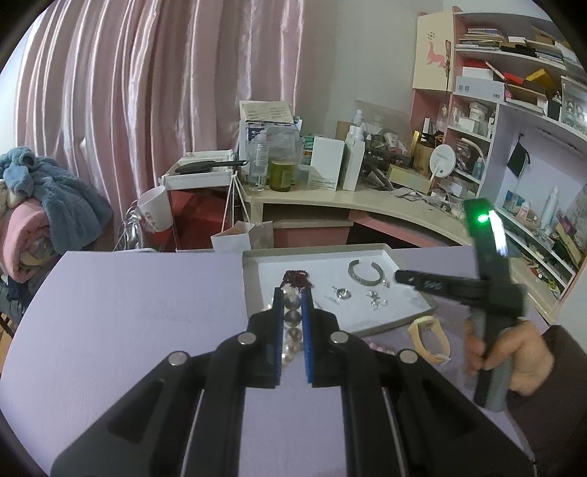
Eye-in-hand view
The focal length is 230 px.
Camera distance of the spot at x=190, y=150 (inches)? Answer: about 33.9 in
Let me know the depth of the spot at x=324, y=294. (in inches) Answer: about 13.8 in
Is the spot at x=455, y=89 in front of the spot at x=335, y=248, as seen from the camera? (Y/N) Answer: N
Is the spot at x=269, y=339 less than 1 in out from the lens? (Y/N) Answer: N
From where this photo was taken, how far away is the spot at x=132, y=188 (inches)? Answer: about 33.0 in
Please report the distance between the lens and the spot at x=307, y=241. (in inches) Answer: about 32.4 in
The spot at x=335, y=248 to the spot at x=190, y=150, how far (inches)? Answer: about 31.3 in
